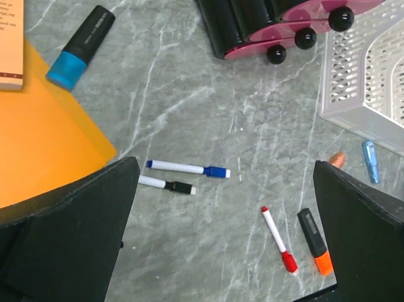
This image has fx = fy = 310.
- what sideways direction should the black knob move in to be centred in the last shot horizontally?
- Left.
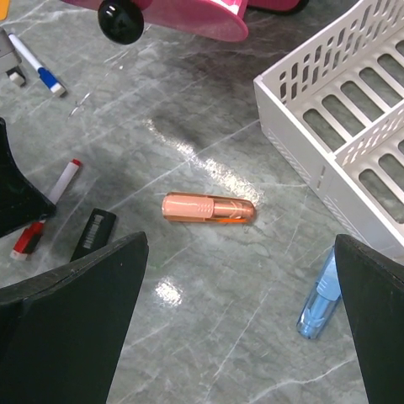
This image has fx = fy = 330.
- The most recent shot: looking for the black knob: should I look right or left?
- Left.
